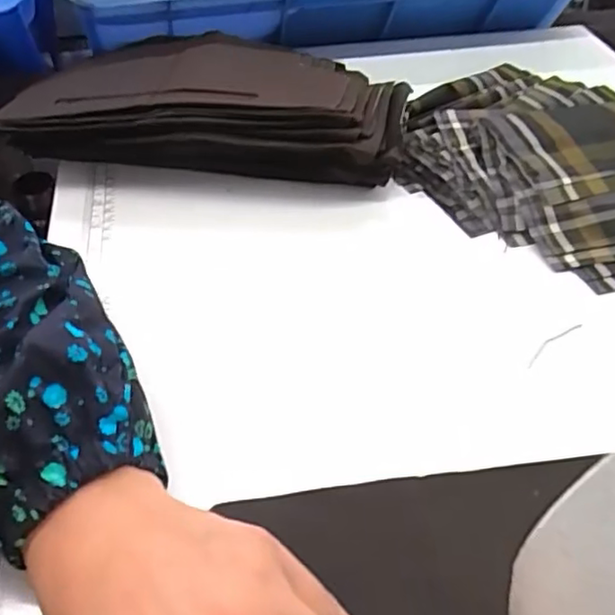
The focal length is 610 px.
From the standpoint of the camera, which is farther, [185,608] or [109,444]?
[109,444]

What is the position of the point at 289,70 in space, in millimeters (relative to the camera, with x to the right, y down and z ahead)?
(-16, -206, 510)

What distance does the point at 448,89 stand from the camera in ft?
1.719

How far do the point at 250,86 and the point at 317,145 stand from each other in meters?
0.084

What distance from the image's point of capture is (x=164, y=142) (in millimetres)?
421

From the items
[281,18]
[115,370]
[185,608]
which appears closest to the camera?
[185,608]

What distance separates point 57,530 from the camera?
0.230 m

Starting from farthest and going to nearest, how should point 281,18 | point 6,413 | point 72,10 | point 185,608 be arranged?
point 72,10 → point 281,18 → point 6,413 → point 185,608

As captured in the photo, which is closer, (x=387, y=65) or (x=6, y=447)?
(x=6, y=447)

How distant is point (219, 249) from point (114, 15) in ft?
0.853

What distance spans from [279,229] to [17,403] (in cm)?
26.2

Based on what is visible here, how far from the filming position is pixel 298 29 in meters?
0.596

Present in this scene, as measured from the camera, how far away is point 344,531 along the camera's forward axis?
306 mm

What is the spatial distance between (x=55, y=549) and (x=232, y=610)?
7.2 centimetres

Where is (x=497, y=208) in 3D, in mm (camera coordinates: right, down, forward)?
(133, -71, 434)

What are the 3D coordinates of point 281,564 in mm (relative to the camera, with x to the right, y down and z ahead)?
(-10, 94, 236)

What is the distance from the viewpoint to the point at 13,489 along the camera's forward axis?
0.769 feet

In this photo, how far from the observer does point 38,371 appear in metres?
0.243

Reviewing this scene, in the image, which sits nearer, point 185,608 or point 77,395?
point 185,608

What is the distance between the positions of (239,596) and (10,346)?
0.148m

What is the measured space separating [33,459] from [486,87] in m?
0.471

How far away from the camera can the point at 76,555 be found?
0.736 feet

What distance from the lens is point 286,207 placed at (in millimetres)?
457
